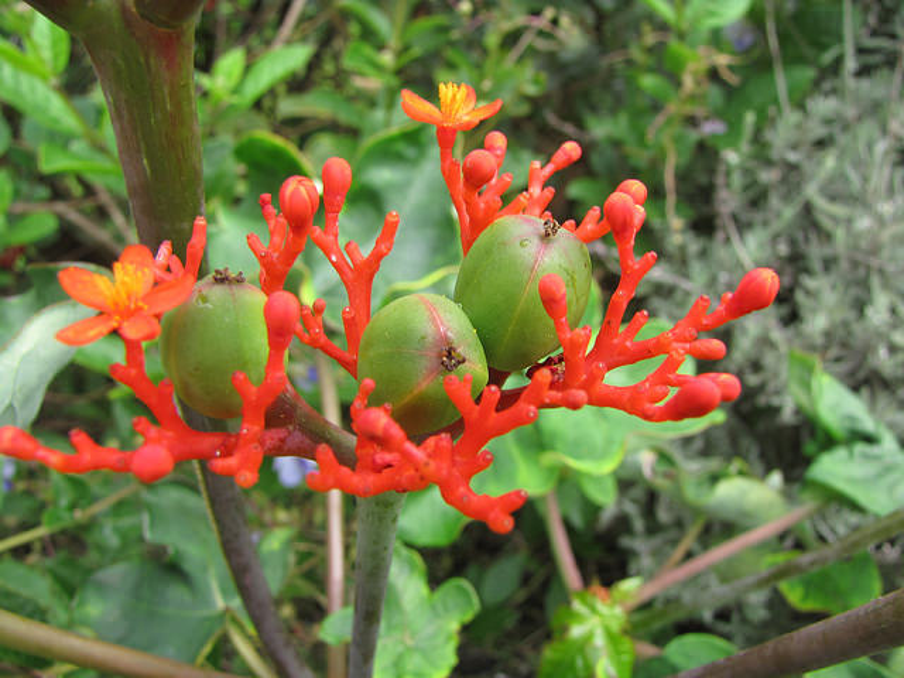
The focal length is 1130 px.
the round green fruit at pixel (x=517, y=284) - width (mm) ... 13
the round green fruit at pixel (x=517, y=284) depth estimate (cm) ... 11
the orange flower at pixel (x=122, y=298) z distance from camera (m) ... 0.10
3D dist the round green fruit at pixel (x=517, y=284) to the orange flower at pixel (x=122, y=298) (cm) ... 4
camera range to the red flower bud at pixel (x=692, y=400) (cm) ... 10
